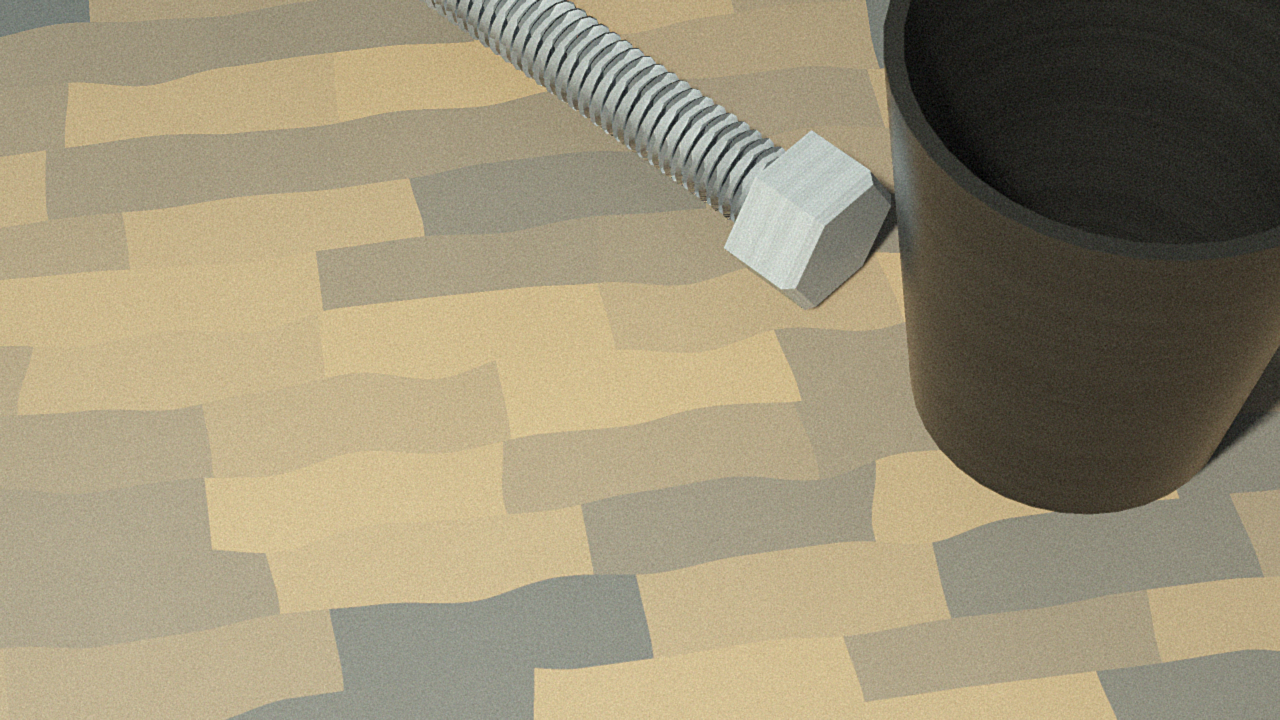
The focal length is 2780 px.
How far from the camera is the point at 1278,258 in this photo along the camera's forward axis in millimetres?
391

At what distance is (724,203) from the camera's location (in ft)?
1.573

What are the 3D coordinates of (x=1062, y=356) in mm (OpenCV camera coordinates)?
(63, -1, 414)

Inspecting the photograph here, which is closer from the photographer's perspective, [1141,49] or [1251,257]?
[1251,257]

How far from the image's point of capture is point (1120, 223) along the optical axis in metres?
0.477

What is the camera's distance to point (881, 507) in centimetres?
45.7

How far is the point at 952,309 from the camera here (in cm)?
42.3

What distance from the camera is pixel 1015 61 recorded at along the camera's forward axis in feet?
1.478

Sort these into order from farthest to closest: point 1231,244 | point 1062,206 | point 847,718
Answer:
point 1062,206 → point 847,718 → point 1231,244

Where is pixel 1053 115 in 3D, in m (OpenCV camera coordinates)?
(0.069, -0.041, 0.462)

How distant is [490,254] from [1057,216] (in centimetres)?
9.9

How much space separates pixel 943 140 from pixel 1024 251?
0.058 metres

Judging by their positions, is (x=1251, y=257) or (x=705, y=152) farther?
(x=705, y=152)

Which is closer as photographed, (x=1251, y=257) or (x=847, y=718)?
(x=1251, y=257)

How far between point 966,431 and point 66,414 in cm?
15.0

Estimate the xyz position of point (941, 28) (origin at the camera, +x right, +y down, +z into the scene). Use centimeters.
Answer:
(4.7, -5.1, 43.2)

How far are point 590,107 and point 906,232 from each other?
0.278 feet

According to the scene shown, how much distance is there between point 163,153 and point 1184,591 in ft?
0.643

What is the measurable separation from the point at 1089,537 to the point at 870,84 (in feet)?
0.342

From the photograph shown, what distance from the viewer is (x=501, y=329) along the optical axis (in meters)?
0.478

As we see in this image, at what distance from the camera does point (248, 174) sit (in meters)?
0.498

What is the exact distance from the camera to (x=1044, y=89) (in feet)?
1.500

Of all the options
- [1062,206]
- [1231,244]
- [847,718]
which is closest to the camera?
[1231,244]
